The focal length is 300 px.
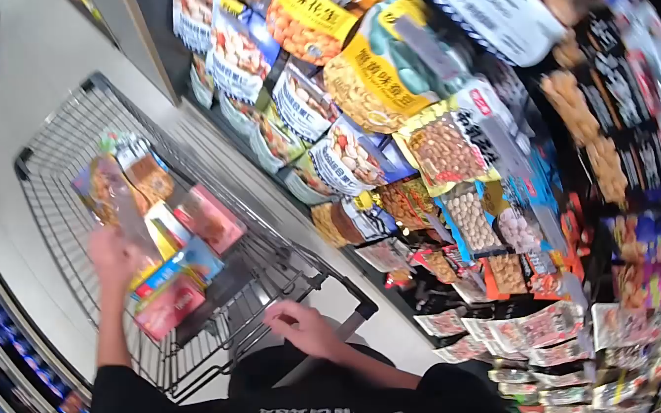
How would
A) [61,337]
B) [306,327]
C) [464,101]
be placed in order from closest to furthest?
[464,101] < [306,327] < [61,337]

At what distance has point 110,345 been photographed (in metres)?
0.362

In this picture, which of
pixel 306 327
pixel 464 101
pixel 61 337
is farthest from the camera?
pixel 61 337

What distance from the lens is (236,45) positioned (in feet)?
2.195

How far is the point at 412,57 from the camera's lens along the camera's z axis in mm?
398

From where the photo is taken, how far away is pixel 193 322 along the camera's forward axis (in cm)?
66.0

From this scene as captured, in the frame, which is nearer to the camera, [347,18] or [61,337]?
[347,18]

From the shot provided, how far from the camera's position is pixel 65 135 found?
1.932ft

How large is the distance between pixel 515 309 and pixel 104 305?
2.881ft

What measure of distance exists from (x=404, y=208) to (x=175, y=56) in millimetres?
1019

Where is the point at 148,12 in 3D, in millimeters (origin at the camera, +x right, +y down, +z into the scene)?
(-610, -694, 765)

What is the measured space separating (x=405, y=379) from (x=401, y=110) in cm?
44.0

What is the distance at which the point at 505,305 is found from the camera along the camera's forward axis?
660mm

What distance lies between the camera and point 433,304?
4.030 ft

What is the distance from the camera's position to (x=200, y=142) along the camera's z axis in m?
1.297

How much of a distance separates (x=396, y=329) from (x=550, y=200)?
1824mm

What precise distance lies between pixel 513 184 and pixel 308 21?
0.443m

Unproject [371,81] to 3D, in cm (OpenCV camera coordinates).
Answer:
(7.3, -20.0, 46.2)

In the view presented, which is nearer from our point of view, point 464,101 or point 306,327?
point 464,101

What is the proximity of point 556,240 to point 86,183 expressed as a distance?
114.9cm

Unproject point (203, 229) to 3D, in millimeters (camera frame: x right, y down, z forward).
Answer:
(-374, 71, 845)

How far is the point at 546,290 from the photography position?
511 millimetres
